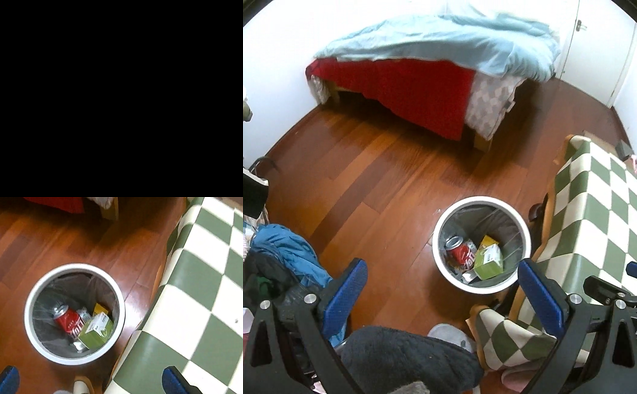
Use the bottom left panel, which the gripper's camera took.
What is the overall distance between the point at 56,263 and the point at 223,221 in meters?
0.699

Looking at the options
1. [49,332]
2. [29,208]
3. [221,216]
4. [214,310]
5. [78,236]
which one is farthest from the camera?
[29,208]

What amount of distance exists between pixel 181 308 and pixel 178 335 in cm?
3.8

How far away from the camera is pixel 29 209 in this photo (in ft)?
3.084

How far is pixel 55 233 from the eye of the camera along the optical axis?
83.7cm

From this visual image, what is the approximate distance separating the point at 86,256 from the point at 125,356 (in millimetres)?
633

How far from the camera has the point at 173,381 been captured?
0.091m

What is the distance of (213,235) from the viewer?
11.02 inches

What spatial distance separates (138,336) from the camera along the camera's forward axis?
0.736 feet

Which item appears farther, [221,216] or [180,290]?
[221,216]

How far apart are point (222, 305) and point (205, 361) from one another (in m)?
0.086

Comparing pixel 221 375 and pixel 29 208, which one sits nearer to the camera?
pixel 221 375

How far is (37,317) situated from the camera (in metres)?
0.416

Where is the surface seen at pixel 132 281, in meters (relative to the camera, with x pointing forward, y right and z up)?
(0.726, 0.045, 0.058)

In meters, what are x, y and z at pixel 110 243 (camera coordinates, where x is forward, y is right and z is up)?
(0.803, -0.046, 0.252)

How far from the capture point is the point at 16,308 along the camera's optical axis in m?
0.676

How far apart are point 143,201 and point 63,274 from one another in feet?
2.550

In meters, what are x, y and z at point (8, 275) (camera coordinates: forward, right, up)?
(0.743, -0.569, 0.120)

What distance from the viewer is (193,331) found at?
21.4cm

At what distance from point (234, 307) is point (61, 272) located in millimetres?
394

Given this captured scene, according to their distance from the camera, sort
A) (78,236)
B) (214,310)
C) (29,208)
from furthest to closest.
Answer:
(29,208) → (78,236) → (214,310)

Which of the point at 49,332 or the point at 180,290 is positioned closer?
the point at 180,290

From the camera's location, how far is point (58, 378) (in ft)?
1.868
